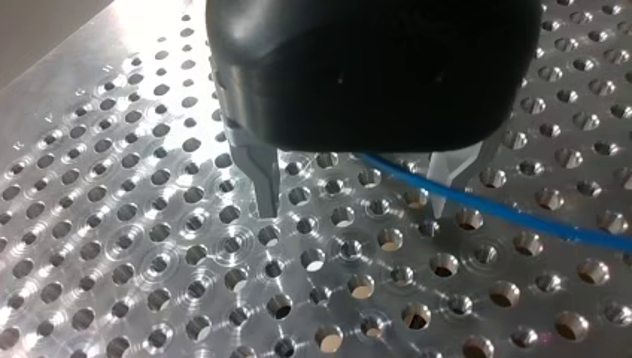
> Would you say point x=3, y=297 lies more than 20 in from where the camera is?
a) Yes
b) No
b
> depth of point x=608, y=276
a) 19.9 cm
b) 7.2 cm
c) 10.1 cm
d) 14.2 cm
d
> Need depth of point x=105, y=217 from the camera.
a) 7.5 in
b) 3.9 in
a
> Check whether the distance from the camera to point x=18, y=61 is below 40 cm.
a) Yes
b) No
a
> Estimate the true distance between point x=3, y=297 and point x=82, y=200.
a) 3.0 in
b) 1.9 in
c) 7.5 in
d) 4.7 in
b
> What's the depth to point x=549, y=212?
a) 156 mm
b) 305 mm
a
